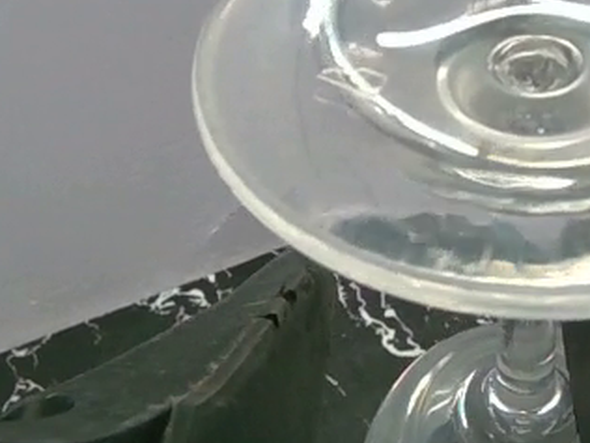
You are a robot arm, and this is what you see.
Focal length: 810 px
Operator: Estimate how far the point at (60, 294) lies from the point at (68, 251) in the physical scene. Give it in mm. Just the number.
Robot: 32
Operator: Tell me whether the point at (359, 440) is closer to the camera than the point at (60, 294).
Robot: yes
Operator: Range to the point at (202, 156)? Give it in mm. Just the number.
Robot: 560
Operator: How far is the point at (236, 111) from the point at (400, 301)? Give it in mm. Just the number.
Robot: 430
